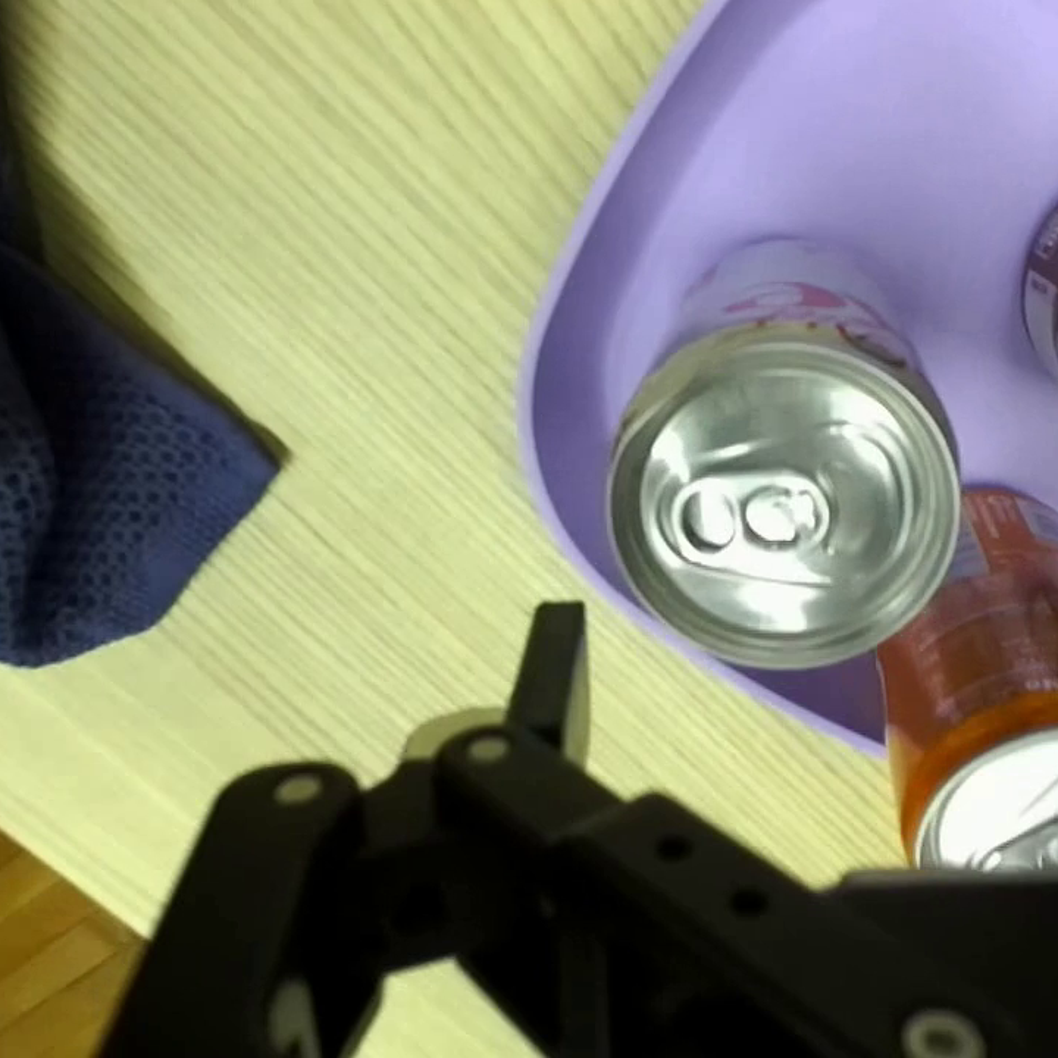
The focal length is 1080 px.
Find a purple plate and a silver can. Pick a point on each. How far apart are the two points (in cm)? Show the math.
Purple plate: at (883, 127), depth ≈ 23.8 cm
Silver can: at (786, 472), depth ≈ 15.8 cm
Gap across the image ≈ 8.6 cm
Depth gap = 23.8 − 15.8 = 8.0 cm
Total distance = √(gap across the image² + depth gap²) = √(8.6² + 8.0²) = 11.7 cm
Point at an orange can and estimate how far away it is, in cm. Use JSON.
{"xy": [1048, 773], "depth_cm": 17.6}
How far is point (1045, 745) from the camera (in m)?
0.17
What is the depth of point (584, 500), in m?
0.26
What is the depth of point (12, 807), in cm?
33.2
